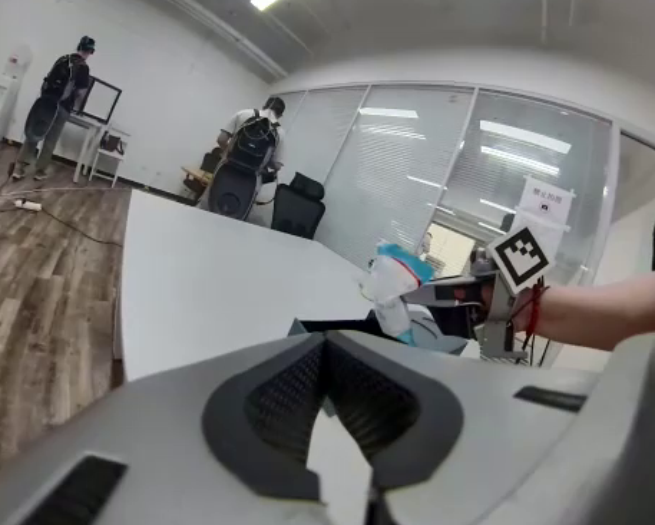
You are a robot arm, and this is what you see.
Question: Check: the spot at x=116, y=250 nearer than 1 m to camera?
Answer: no

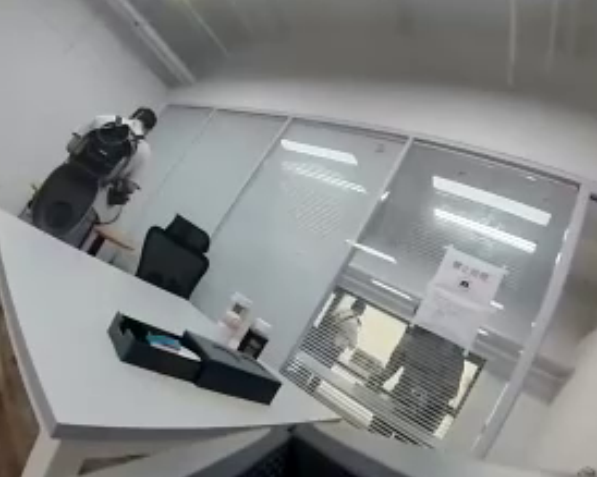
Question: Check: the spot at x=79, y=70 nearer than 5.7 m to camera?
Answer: yes

